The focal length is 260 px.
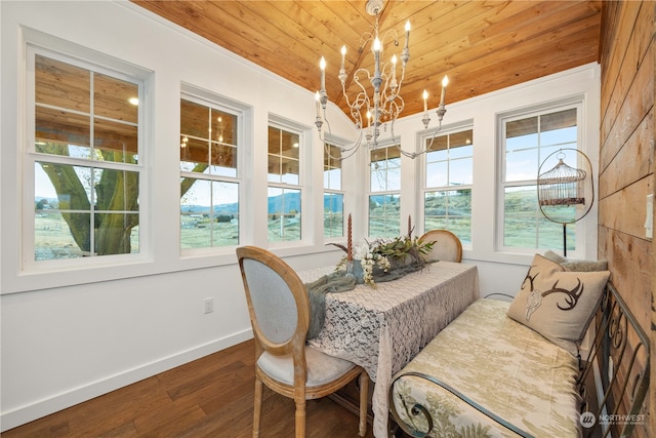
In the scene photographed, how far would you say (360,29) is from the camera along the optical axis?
264cm

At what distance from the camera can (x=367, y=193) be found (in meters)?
4.16

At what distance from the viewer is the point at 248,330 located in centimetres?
263

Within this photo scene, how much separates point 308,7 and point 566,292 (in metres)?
2.95

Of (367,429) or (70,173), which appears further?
(70,173)

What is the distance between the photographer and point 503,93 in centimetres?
277

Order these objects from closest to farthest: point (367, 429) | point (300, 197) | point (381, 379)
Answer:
point (381, 379), point (367, 429), point (300, 197)

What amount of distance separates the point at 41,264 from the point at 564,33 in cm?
436

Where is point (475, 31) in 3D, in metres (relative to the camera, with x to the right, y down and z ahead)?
(1.38, -1.76, 2.40)

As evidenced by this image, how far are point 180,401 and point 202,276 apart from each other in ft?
3.09

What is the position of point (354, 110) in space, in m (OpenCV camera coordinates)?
(0.38, -1.59, 3.73)

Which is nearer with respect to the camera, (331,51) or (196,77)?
(196,77)

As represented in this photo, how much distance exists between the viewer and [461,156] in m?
3.21

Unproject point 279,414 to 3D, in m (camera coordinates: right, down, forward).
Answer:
(-0.31, 1.23, 1.61)

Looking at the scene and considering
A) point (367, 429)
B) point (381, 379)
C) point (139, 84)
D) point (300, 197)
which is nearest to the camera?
point (381, 379)

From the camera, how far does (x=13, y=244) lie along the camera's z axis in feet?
4.93

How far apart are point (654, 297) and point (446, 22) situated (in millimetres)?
2717

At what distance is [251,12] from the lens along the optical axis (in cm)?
225

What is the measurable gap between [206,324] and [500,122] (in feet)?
12.3

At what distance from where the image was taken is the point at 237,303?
2559mm

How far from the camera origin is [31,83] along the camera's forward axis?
1.67 m

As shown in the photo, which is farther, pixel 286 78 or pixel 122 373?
pixel 286 78

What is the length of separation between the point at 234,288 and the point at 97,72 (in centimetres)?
206
